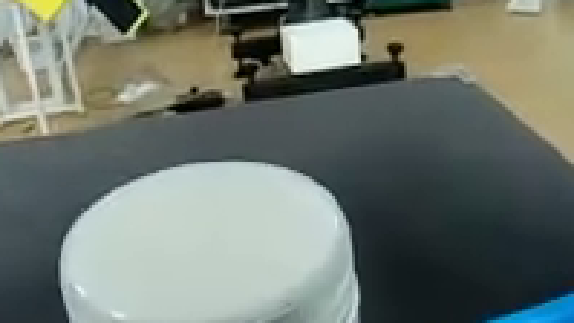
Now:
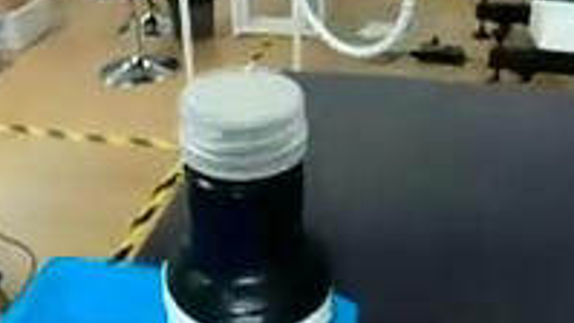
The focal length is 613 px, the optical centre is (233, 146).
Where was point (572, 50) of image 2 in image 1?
[329, 67]
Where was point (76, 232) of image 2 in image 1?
out of view
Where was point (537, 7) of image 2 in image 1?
[287, 33]
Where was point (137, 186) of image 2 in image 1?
out of view
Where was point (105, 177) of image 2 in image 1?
out of view
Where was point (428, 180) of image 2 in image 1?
out of view
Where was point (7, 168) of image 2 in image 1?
out of view
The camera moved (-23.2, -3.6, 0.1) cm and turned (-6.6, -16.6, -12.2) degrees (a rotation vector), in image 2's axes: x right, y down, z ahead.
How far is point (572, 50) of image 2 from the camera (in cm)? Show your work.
Match in image 1: (329, 67)
Lens distortion: too large to triangulate
Depth by eye ≈ 218.5 cm
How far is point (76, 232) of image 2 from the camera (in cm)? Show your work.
Match in image 1: out of view, so can't triangulate
Depth by eye ≈ 174.7 cm
